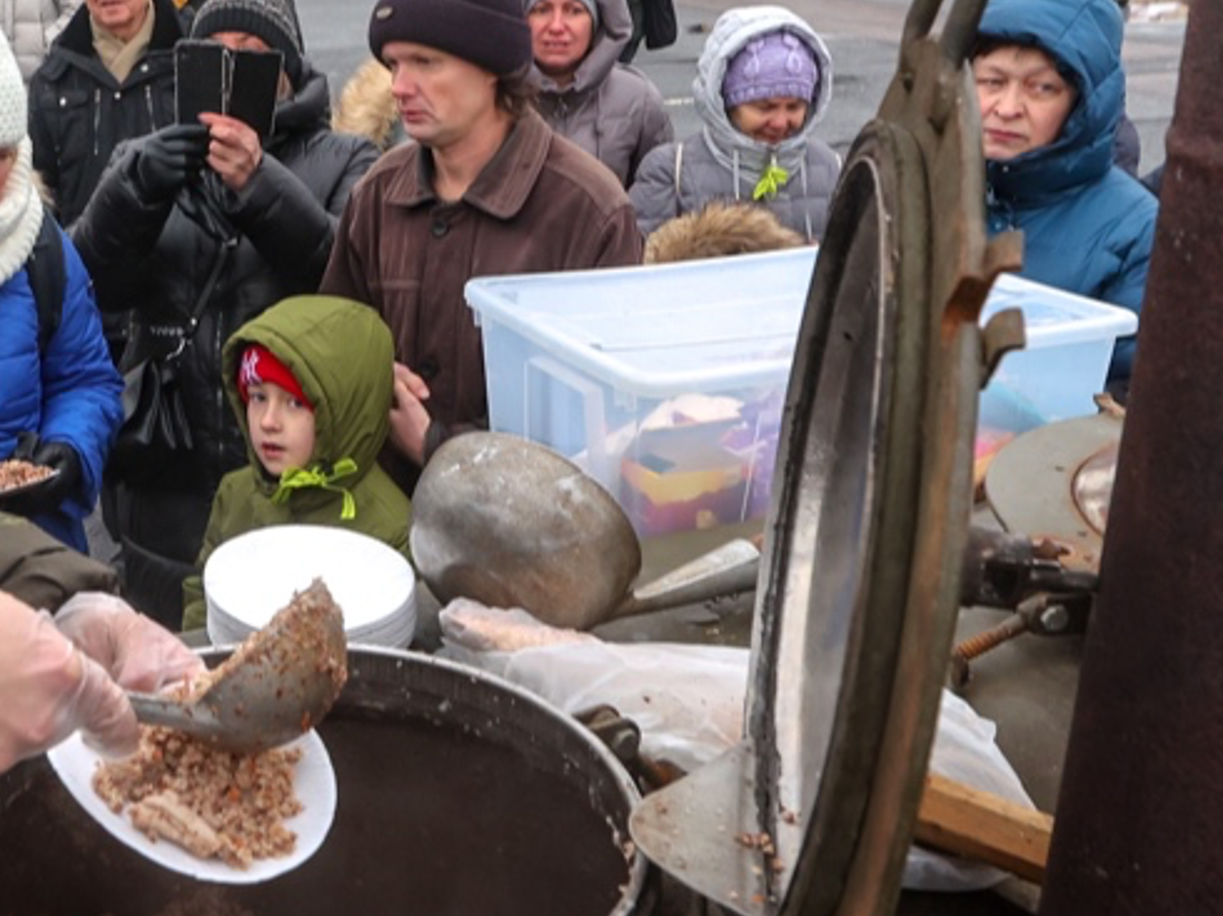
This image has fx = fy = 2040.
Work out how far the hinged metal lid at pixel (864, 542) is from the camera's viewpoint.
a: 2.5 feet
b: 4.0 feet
a
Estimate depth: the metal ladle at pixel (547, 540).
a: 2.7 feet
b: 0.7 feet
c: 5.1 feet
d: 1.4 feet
c
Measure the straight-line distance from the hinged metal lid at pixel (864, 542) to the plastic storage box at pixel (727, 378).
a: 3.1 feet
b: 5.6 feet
a
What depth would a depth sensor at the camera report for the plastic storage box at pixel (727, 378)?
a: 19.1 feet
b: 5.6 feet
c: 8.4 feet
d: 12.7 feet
b
